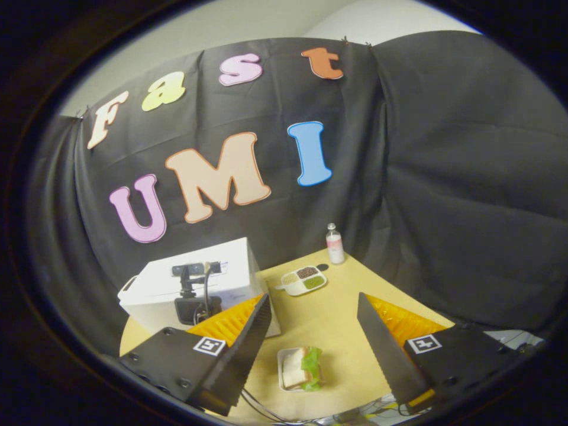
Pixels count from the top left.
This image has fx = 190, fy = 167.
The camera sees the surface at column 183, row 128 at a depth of fifty-nine centimetres.
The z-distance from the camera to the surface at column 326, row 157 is seventy-five centimetres.
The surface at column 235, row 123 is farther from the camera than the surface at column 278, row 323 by fourteen centimetres.
